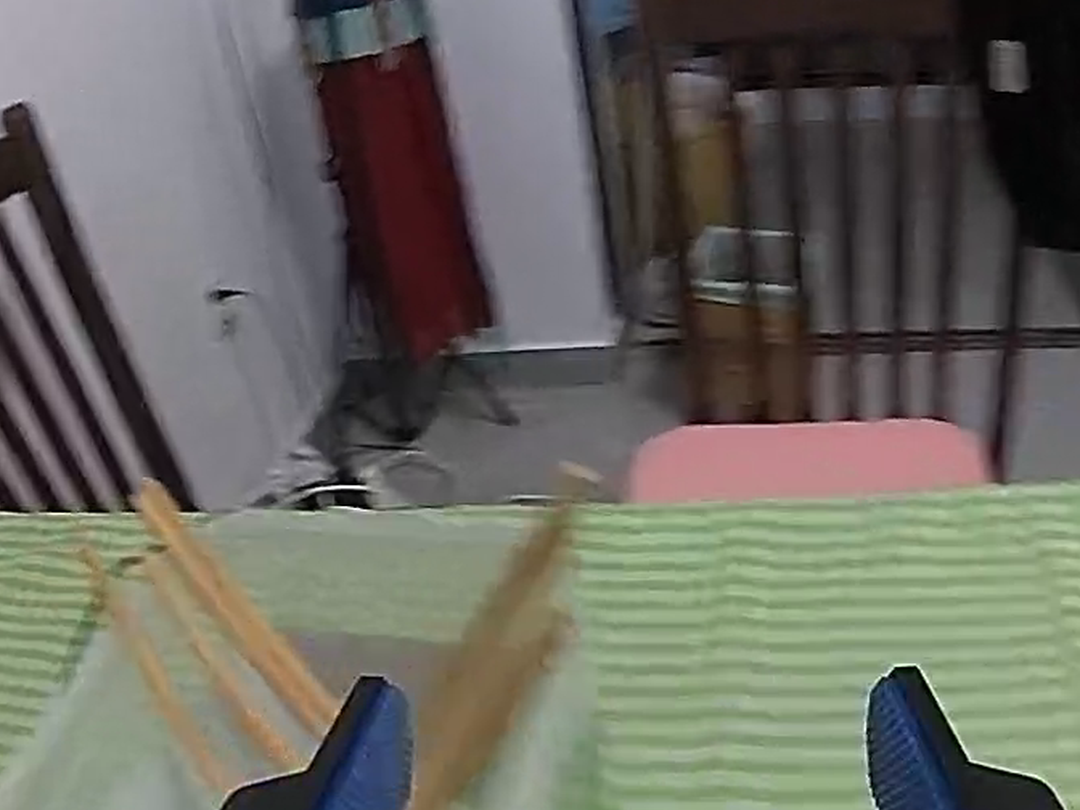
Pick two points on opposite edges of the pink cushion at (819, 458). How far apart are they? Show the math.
Actual size ≈ 36.2 cm
Endpoints: (633, 465), (984, 453)
Size in the image = √((984 − 633)² + (465 − 453)²) = 351 px
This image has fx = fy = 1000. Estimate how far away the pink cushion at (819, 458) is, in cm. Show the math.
Distance = focal length × actual size / size in the image = 1000 × 36.2 / 351 = 103.1 cm
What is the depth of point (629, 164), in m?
2.150
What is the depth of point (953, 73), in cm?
88.1
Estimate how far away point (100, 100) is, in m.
1.231
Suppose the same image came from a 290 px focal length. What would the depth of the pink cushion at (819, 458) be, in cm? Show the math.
Distance = focal length × actual size / size in the image = 290 × 36.2 / 351 = 29.9 cm
